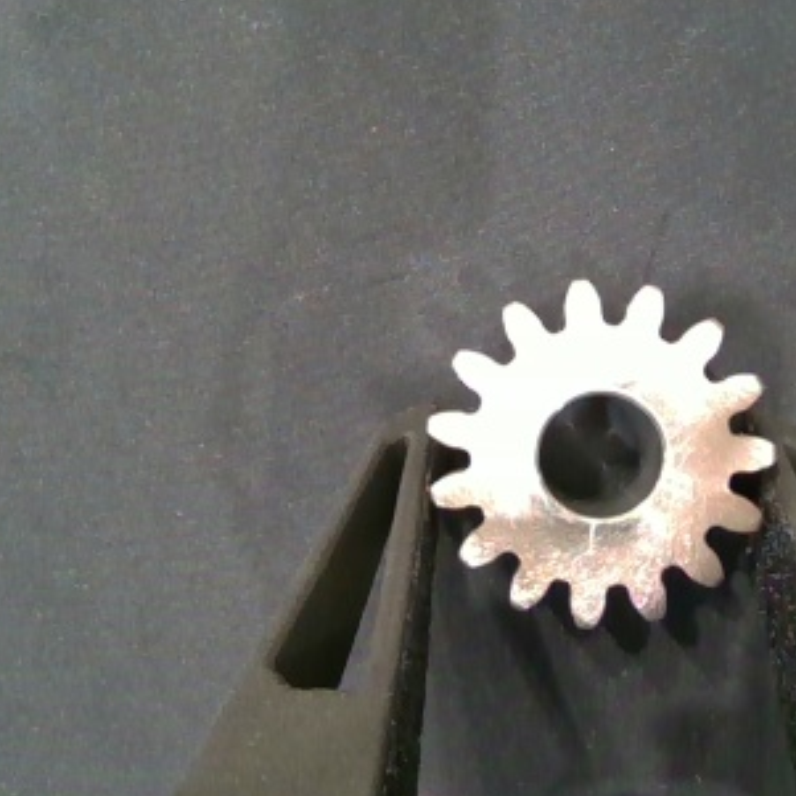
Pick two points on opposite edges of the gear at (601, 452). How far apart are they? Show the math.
Actual size ≈ 3.8 cm
Edge pixels: (473, 458), (771, 445)
Size in the image = sqrt((771 - 473)^2 + (458 - 445)^2) = 298 px
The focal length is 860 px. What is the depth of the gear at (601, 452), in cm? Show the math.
Distance from the camera = focal length * actual size / size in the image = 860 * 3.8 / 298 = 11.0 cm
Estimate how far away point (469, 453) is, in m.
0.12
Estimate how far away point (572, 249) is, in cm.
12.6
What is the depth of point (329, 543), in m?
0.10
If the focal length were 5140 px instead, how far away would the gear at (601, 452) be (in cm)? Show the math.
Distance from the camera = focal length * actual size / size in the image = 5140 * 3.8 / 298 = 65.5 cm
